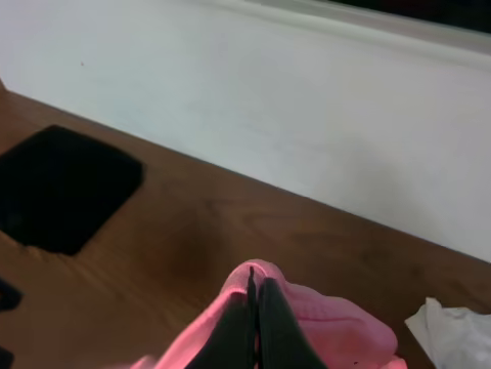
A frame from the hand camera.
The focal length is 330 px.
Determine if the white cloth at pixel 463,339 sits right or left of the black cloth at pixel 54,186 in the picture. right
Relative to the photo, should the white cloth at pixel 463,339 be pushed down or up so it arrives at the black cloth at pixel 54,186? up
Would a 60 centimetres gap between the fingers be wide enough for the black cloth at pixel 54,186? (Y/N) Y
